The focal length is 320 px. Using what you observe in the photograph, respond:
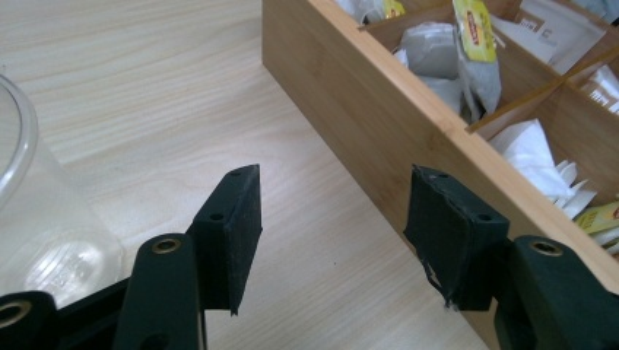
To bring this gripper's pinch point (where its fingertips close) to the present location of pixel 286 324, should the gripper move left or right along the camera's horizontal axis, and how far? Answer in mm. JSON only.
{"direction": "left", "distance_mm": 20}

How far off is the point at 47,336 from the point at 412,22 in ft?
0.605

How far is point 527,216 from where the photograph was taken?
106 mm

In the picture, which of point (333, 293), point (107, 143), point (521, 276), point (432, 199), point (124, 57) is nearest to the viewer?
point (521, 276)

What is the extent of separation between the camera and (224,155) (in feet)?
0.632

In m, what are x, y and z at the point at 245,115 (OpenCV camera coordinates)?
(-0.042, -0.040, 0.211)

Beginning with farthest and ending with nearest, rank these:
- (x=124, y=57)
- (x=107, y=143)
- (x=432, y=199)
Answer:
(x=124, y=57), (x=107, y=143), (x=432, y=199)

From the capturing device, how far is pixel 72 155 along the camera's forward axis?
0.595ft

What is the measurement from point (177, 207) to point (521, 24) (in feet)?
0.787

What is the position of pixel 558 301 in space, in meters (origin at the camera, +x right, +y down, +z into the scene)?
(0.042, 0.021, 0.053)

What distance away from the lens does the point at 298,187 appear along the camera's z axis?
0.187 meters

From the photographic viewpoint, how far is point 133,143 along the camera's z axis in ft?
0.623

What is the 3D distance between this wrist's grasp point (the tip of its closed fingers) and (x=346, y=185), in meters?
0.079

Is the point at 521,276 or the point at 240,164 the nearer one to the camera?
the point at 521,276

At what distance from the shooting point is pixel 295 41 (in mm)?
187

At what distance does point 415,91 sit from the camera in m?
0.132

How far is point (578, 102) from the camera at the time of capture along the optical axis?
0.481 feet

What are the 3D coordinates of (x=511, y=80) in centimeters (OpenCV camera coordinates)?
(10.7, -5.0, 16.7)

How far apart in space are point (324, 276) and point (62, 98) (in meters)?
0.200

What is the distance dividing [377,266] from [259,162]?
90mm

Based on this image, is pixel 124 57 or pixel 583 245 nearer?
pixel 583 245

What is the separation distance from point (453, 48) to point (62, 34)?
0.272 metres

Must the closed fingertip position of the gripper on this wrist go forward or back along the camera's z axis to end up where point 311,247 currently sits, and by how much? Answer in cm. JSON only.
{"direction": "forward", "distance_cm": 5.5}

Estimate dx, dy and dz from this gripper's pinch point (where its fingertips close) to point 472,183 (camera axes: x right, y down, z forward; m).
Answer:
(0.052, -0.004, 0.007)

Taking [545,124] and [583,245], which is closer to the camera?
[583,245]

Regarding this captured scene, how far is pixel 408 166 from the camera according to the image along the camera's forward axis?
14.7cm

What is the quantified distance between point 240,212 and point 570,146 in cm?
16.8
